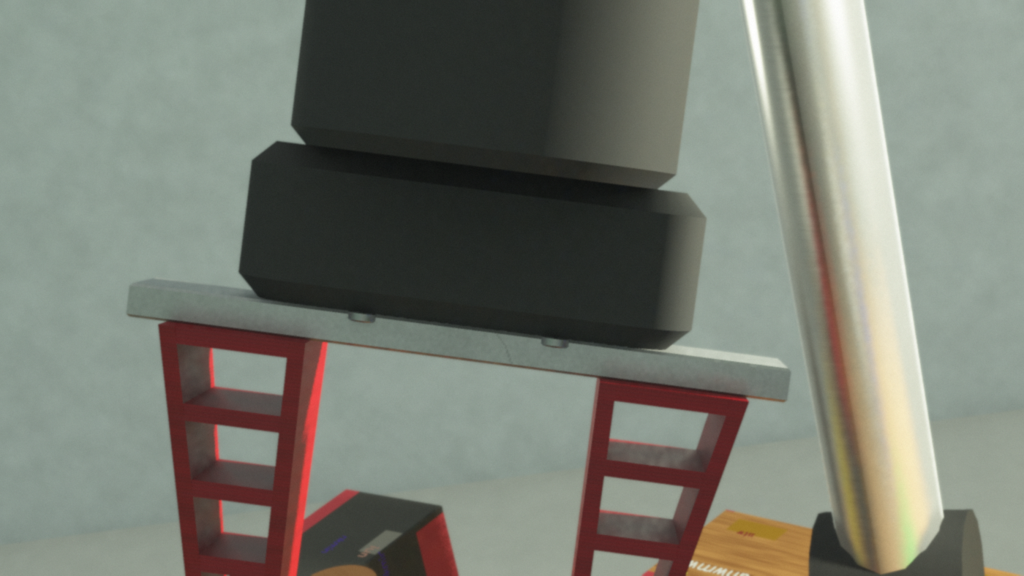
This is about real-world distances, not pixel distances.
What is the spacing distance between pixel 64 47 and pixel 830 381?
250.2cm

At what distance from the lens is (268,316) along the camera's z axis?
1.091 feet

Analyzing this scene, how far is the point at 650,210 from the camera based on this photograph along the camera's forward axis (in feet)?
1.072

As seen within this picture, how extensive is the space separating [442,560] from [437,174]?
0.655m

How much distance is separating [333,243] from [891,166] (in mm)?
2725

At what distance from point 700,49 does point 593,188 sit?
8.694ft

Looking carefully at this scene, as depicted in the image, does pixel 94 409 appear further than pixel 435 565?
Yes

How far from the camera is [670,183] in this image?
302.7 centimetres

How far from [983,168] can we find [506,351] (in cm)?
273.6

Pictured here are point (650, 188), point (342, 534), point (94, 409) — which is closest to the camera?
point (650, 188)

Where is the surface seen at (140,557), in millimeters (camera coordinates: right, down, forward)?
(-636, 462, 3259)

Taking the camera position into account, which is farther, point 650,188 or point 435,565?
point 435,565

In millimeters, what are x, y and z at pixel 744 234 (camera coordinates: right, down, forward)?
(373, -86, 3044)

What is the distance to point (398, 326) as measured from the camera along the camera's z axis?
0.332m

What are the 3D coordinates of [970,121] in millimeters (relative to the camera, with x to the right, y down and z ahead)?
(708, -257, 2934)

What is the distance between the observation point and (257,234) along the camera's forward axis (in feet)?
1.088

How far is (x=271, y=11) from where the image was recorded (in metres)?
2.997

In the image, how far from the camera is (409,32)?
0.307 meters

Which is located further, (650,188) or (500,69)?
(650,188)

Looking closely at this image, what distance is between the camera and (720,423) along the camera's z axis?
330 mm

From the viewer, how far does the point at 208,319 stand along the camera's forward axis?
333mm

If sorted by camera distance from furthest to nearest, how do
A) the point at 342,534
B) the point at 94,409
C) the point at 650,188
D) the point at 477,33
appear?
the point at 94,409, the point at 342,534, the point at 650,188, the point at 477,33

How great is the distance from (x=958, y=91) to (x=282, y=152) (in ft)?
8.864
